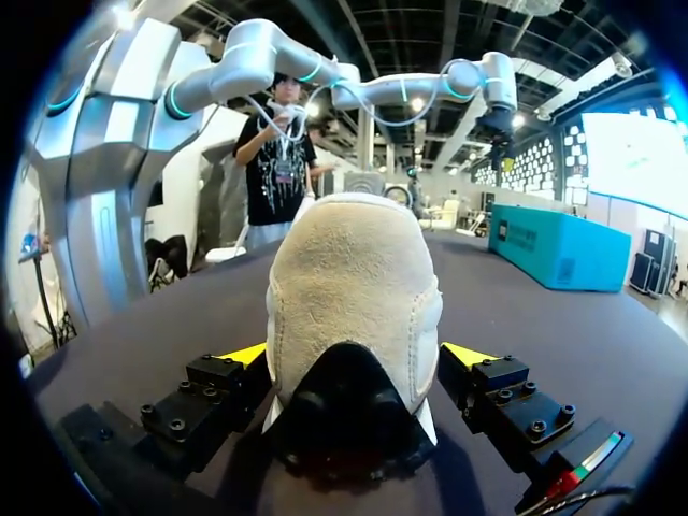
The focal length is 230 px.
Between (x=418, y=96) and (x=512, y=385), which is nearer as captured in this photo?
(x=512, y=385)

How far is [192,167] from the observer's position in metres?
2.13

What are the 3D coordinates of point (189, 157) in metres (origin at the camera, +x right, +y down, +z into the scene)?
(-2.122, -1.342, 2.009)

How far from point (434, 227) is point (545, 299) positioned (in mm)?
2727

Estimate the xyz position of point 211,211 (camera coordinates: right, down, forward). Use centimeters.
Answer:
(-187.9, -67.7, 238.0)

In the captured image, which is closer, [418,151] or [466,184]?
[466,184]

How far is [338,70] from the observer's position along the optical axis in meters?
0.52

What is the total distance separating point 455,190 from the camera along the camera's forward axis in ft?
19.14

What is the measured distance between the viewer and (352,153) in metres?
6.09

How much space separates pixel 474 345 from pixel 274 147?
3.672 feet

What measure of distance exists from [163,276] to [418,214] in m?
3.32

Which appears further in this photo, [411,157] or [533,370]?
[411,157]

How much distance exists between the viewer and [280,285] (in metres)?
0.06

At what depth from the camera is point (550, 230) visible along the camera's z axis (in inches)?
11.88

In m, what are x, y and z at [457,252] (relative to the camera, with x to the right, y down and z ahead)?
(0.257, -0.032, 0.553)

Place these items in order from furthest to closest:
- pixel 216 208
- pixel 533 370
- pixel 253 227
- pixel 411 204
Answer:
pixel 411 204, pixel 216 208, pixel 253 227, pixel 533 370

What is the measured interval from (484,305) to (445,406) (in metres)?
0.18

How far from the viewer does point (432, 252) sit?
0.55 metres

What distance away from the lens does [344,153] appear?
6.05 metres

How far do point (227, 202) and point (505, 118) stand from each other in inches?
108.92

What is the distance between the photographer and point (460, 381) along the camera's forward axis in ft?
0.27

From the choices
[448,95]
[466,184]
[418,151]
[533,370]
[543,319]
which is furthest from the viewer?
[418,151]

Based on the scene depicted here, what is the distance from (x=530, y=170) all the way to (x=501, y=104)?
6545 mm
